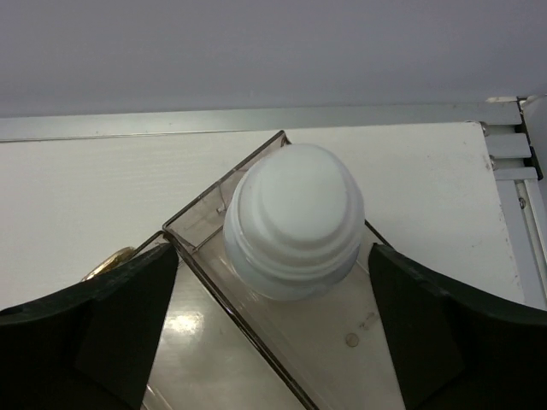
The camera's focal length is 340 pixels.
Input: Which has more distance from the camera: the spot at column 75, row 393 or the spot at column 255, row 359?
Output: spot at column 255, row 359
Input: What's the distance to the white-capped bottle @ column 295, row 213 from the camera position in mm? Number only.
Output: 69
Input: Give me the depth of the spot at column 138, row 226. Report lengths in mm. Number only.
Output: 227
Input: From the spot at column 323, row 243, how far is the spot at column 102, row 90 in mm? Number only.
Output: 239
